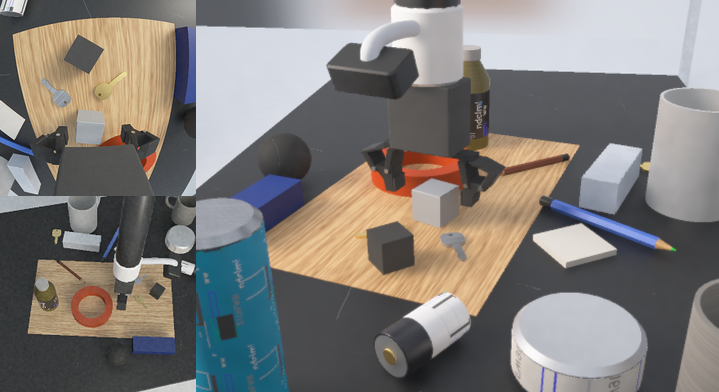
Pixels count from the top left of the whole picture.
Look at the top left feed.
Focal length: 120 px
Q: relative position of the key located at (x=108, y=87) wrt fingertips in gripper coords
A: right: 1.6 cm, up: 5.5 cm and forward: 1.8 cm
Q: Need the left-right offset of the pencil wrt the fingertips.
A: left: 15.6 cm
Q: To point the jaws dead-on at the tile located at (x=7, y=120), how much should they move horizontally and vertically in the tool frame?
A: left: 14.0 cm and up: 0.2 cm
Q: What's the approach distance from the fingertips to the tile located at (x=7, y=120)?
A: 1.8 cm
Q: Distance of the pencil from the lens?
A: 18.7 cm
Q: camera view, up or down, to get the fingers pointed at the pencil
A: down
